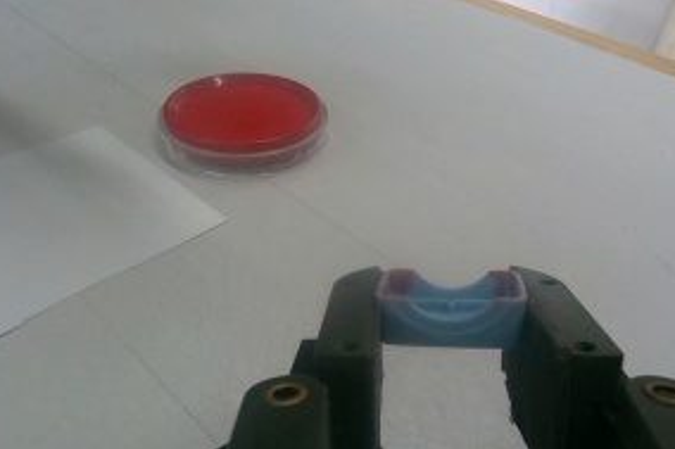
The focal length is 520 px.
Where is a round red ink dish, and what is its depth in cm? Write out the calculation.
Position in the image: (241, 119)
Endpoints: (160, 123), (324, 123)
Size in the image = 324 - 160 = 164 px
Physical size: about 7.5 cm
Distance = focal length * physical size / size in the image = 520 * 7.5 / 164 = 23.8 cm
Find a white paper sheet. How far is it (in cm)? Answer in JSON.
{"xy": [27, 226], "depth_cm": 20.0}
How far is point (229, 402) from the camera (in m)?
0.154
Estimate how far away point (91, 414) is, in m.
0.148
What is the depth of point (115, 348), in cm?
16.4
